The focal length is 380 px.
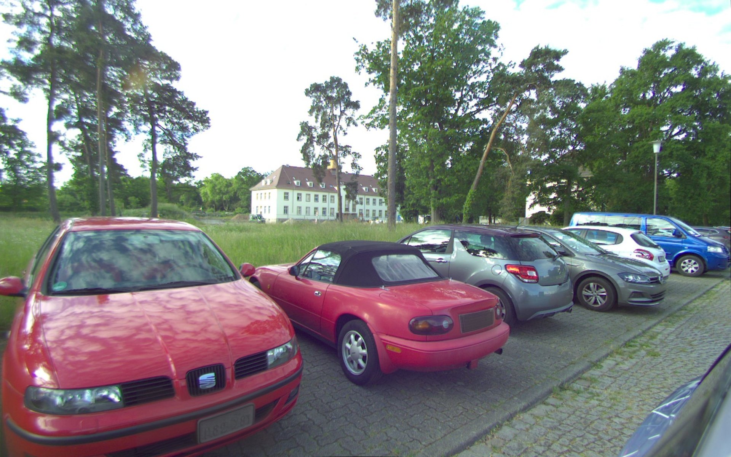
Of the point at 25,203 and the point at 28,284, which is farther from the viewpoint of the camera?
the point at 25,203

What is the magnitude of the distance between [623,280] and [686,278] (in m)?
6.76

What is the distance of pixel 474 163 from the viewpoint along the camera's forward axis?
143 ft

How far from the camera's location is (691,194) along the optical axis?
162ft

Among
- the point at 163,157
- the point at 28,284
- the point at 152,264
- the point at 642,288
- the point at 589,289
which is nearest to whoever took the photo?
the point at 28,284

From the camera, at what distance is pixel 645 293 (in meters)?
6.47

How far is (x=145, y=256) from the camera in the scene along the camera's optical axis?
15.3 feet

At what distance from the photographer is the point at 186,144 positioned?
44896 mm

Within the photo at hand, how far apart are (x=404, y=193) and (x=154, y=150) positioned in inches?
1774

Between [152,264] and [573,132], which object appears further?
[573,132]

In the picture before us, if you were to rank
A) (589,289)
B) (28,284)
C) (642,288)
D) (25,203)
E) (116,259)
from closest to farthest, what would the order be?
1. (28,284)
2. (116,259)
3. (642,288)
4. (589,289)
5. (25,203)

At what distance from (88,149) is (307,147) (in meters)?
26.3

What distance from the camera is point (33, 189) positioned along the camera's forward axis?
76.4 meters

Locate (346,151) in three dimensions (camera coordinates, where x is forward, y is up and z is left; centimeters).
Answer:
(5725, 1055, 211)

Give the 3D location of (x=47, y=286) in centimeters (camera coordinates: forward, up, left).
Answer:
(322, -51, 267)

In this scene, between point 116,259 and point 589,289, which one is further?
point 589,289

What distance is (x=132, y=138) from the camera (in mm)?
42865

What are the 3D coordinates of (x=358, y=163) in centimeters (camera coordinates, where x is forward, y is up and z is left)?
(5641, 868, 39)

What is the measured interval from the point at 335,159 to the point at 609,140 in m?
35.3

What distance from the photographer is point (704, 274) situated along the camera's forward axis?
40.2 feet

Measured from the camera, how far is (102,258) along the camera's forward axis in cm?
380

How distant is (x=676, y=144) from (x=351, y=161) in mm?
41709

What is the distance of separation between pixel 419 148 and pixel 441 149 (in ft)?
8.49
